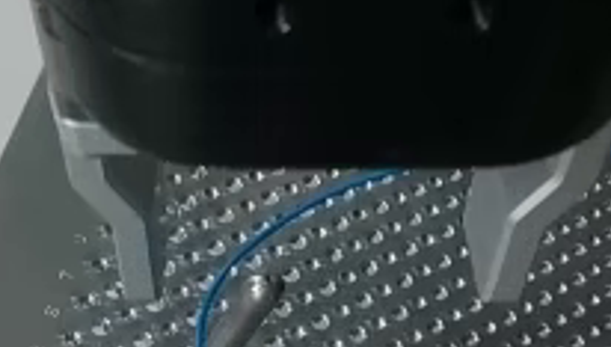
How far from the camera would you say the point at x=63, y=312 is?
39.8cm.
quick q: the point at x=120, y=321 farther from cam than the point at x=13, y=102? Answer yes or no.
No.
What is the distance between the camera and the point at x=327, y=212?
47.7cm.
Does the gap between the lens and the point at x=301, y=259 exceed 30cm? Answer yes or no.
Yes.
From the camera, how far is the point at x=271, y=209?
46.6cm.
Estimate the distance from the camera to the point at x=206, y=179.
46.2cm.
